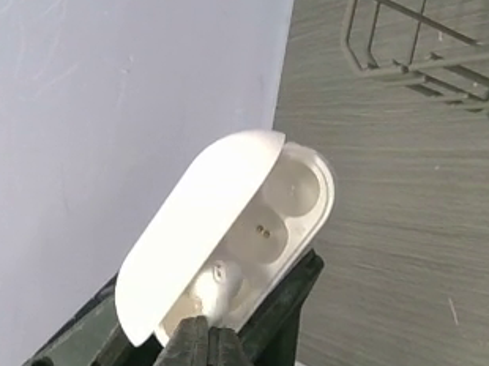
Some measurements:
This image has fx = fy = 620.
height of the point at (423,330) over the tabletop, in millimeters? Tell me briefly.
Its height is 0 mm.

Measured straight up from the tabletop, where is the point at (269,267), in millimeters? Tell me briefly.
Its height is 327 mm.

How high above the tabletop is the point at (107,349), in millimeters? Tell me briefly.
It's 352 mm up.

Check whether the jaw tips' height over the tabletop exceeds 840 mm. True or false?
false

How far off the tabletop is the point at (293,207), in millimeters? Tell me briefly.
It's 325 mm up.

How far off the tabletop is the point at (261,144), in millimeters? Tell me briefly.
It's 342 mm up.

